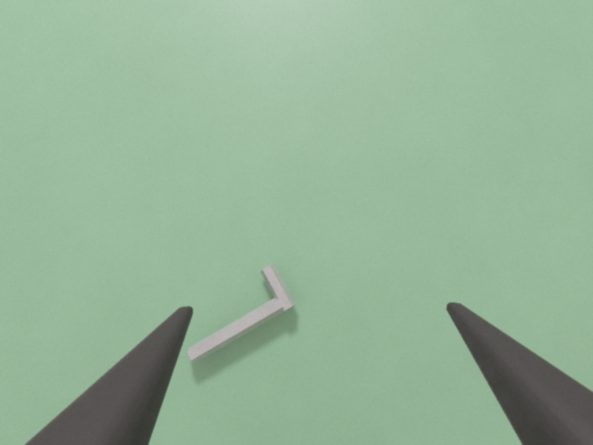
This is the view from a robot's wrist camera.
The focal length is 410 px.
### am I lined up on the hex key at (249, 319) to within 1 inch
no

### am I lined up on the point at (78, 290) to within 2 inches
no

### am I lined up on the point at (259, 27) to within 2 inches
no

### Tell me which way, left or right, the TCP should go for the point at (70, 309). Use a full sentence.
Horizontally, the point at (70, 309) is offset from the gripper to the left.

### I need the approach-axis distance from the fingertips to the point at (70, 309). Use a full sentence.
Measured along the approach axis, the fingertips are short of the point at (70, 309) by 3.3 inches.

